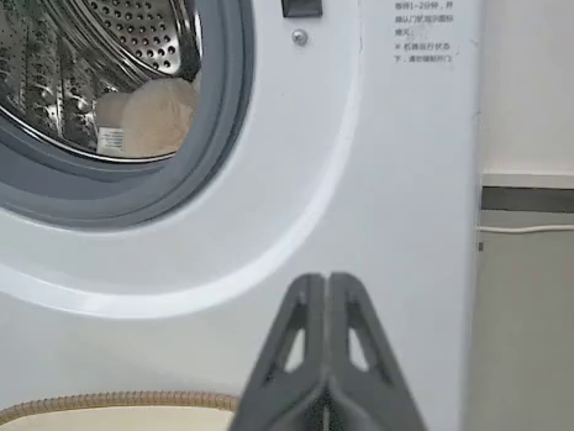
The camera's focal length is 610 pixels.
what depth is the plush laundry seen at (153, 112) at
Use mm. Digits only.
574

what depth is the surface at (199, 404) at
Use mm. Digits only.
532

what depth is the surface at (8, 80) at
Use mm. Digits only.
582

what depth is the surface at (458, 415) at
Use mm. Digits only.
463

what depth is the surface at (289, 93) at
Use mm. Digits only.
371

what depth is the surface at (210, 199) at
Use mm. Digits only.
438

